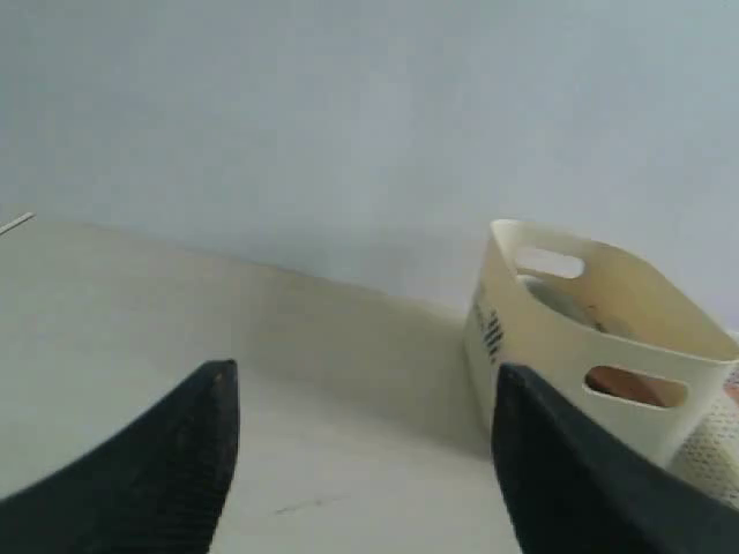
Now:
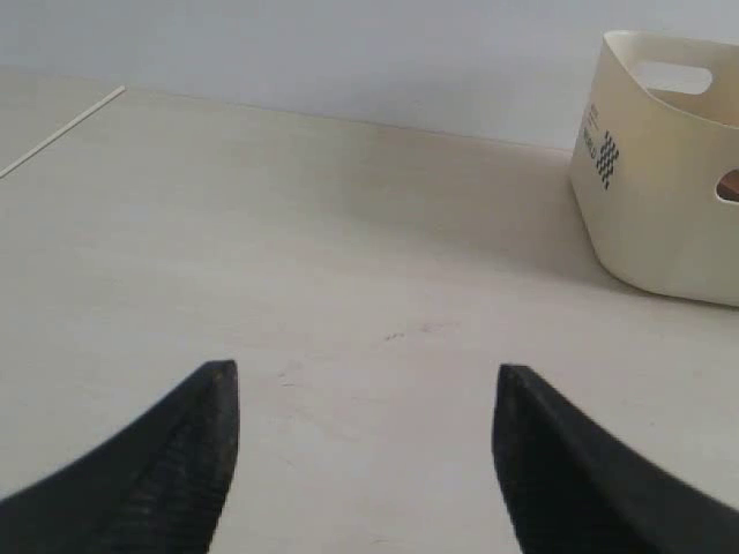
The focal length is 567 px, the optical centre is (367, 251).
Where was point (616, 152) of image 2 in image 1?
[500, 332]
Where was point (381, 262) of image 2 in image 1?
[281, 424]
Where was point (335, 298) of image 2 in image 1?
hidden
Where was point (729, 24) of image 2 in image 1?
[595, 222]
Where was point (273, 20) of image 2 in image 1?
[199, 170]
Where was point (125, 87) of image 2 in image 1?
[35, 212]
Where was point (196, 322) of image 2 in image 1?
hidden
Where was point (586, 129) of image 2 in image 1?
[477, 302]
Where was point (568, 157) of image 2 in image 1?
[462, 321]
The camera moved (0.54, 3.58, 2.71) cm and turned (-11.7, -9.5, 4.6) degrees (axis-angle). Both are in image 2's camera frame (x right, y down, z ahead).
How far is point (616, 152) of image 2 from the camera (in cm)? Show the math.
In image 1: (500, 332)
Lens distortion: small
With the camera's turn undone = (500, 332) rotated by (11.7, 9.5, -4.6) degrees = (605, 201)
Parallax in y = 201 - 152 = 49 px
Pixels from centre = 201 - 251 = -50 px
Depth = (focal length * move down - pixels from centre * move ahead) / parallax = (567 * 3.58 - (-50) * 2.71) / 49 = (2029.86 - (-135.5)) / 49 = 2165.36 / 49 = 44.2 cm
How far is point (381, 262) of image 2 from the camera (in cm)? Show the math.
In image 1: (281, 424)
Lens distortion: small
With the camera's turn undone = (281, 424) rotated by (11.7, 9.5, -4.6) degrees = (386, 304)
Parallax in y = 304 - 262 = 42 px
Pixels from centre = 304 - 251 = 53 px
Depth = (focal length * move down - pixels from centre * move ahead) / parallax = (567 * 3.58 - 53 * 2.71) / 42 = (2029.86 - 143.63) / 42 = 1886.23 / 42 = 44.9 cm
